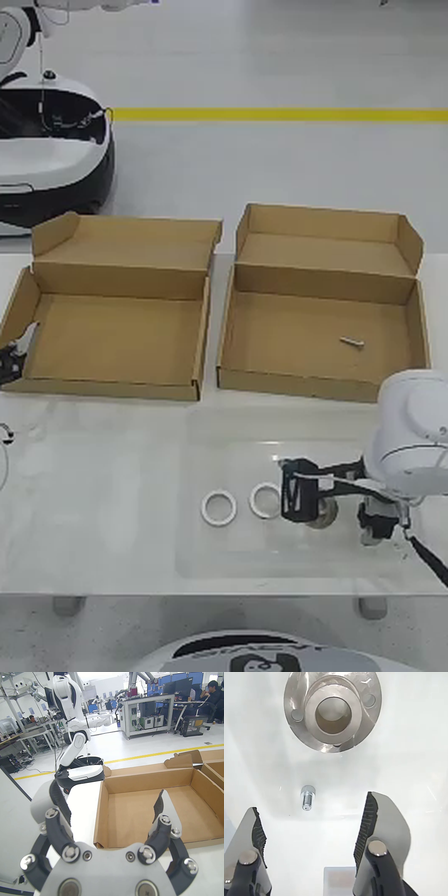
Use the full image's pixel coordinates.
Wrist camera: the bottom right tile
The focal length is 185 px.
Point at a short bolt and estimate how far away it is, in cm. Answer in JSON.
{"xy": [306, 797], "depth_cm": 15.0}
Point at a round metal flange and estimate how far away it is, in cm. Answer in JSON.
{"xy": [332, 699], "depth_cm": 9.3}
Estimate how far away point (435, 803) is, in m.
0.16
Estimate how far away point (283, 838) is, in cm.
20.6
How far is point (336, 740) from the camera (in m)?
0.10
